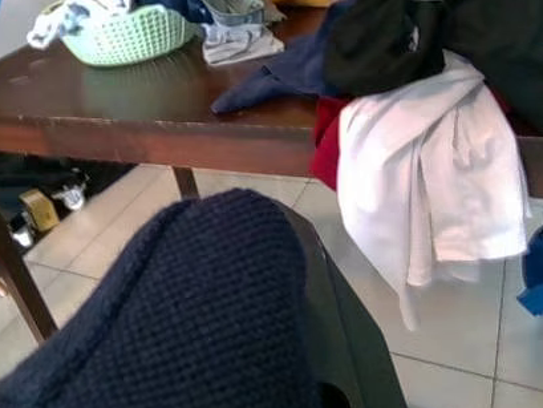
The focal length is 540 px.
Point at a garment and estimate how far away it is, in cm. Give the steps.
Location: (430, 174)
Endpoints: (382, 95), (474, 264)
Size in pixels = √((474 − 382)² + (264 − 95)²) = 192 px
Physical size ≈ 15.7 cm
Depth = focal length × physical size / size in pixels = 540 × 15.7 / 192 = 44.2 cm
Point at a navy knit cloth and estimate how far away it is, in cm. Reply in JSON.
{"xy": [179, 364], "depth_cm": 6.0}
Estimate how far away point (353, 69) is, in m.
0.47
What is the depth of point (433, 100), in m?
0.43
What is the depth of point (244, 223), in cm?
6.9
